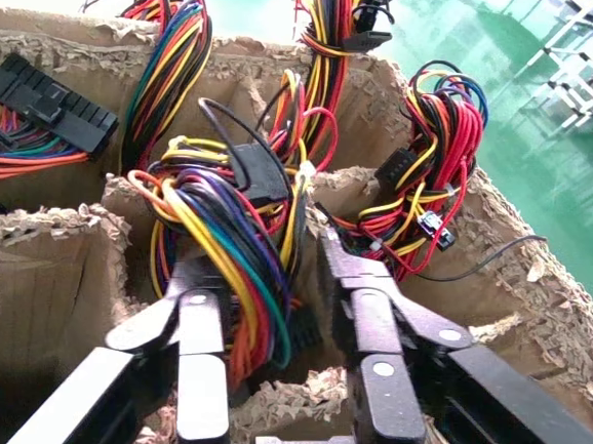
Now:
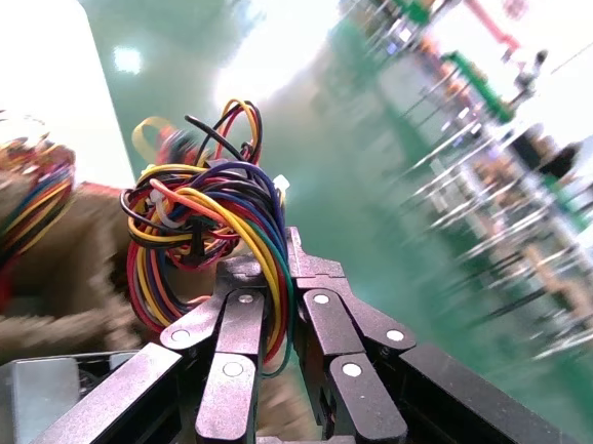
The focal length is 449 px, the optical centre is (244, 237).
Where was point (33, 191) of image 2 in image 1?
[162, 38]
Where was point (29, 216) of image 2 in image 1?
[163, 74]
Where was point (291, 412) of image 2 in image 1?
[556, 283]
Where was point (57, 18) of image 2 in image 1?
out of view
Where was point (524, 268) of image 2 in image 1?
out of view
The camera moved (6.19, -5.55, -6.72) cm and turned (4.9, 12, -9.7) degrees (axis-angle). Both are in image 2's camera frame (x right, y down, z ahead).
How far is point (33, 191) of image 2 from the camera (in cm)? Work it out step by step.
Match in image 1: (162, 38)
Lens distortion: small
Corrected for the turn = (162, 38) rotated by (-4.9, -12, 9.7) degrees = (98, 54)
Parallax in y = 54 − 191 = -137 px
Pixels from centre = 54 − 237 = -183 px
Depth = (focal length × move down − pixels from centre × move ahead) / parallax = (449 × (-5.55) − (-183) × (-6.72)) / (-137) = (-2491.95 − 1229.76) / (-137) = -3721.71 / (-137) = 27.2 cm
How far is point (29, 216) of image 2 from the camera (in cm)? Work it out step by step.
Match in image 1: (163, 74)
Lens distortion: small
Corrected for the turn = (163, 74) rotated by (-4.9, -12, 9.7) degrees = (92, 89)
Parallax in y = 89 − 216 = -127 px
Pixels from centre = 89 − 237 = -148 px
Depth = (focal length × move down − pixels from centre × move ahead) / parallax = (449 × (-5.55) − (-148) × (-6.72)) / (-127) = (-2491.95 − 994.56) / (-127) = -3486.51 / (-127) = 27.5 cm
